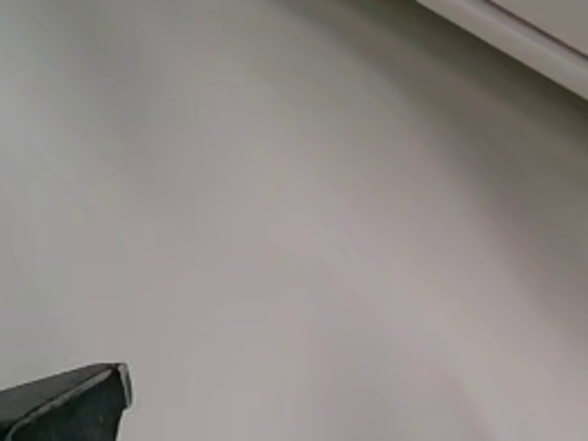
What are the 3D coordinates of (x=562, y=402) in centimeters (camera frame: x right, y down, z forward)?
(4.6, 3.1, 14.5)

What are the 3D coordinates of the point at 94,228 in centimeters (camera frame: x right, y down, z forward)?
(-3.9, 0.2, 18.3)

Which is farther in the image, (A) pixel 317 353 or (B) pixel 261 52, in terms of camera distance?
(B) pixel 261 52

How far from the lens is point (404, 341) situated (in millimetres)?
158

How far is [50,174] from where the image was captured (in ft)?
0.64

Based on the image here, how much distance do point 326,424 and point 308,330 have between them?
0.02 meters

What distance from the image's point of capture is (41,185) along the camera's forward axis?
0.19 m

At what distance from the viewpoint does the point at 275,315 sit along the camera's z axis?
16.4 cm

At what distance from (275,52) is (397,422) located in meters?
0.11

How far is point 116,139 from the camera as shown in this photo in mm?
203

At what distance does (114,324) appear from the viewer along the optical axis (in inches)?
6.45

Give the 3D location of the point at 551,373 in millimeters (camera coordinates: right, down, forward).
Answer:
(45, 27, 150)

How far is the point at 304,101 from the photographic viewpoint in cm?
21.0

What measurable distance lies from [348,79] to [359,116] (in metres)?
0.01

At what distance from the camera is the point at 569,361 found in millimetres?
152

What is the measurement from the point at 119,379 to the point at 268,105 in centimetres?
12.0

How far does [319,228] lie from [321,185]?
1.3 cm

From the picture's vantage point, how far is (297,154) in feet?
0.65
